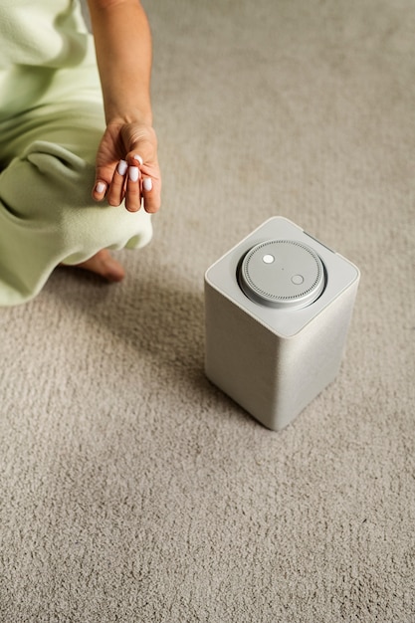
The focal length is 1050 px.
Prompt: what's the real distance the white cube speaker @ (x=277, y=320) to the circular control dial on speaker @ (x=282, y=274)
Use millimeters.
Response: 67 millimeters

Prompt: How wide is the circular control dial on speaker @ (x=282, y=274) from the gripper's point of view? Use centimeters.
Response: 10.5 centimeters

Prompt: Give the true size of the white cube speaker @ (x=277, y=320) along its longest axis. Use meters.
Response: 0.256 meters

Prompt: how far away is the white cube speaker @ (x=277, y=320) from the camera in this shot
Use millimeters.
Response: 1275 millimeters

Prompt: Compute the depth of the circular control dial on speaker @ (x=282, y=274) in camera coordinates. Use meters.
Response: 1.308 meters

